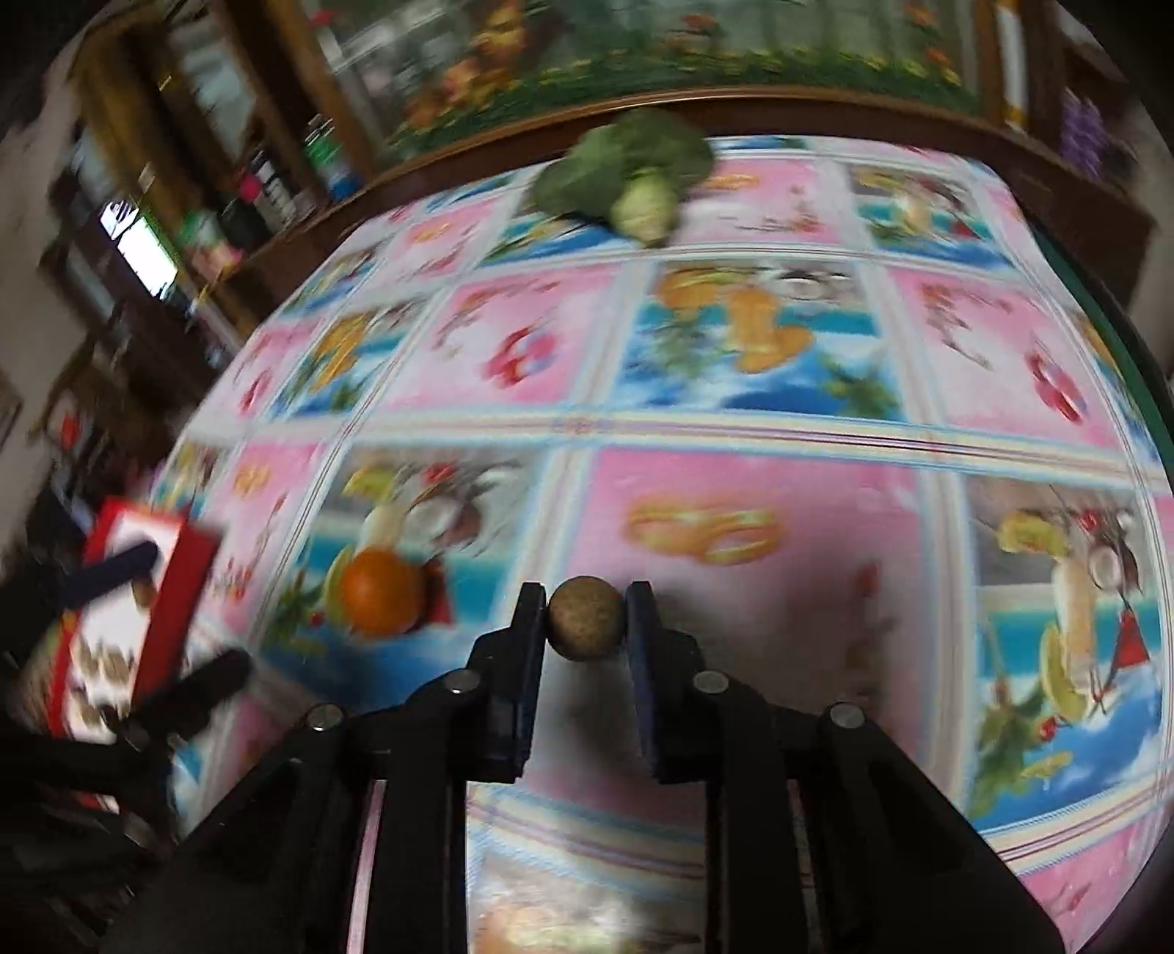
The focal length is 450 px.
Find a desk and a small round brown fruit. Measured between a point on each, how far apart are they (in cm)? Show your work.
Desk: at (771, 456), depth ≈ 15.4 cm
Small round brown fruit: at (585, 617), depth ≈ 11.2 cm
Difference in the image plane ≈ 8.1 cm
Depth difference = 15.4 - 11.2 = 4.2 cm
Straight-line distance = sqrt(difference in the image plane^2 + depth difference^2) = sqrt(8.1^2 + 4.2^2) = 9.1 cm
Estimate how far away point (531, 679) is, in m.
0.086
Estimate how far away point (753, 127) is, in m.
0.747
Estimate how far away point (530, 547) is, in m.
0.162
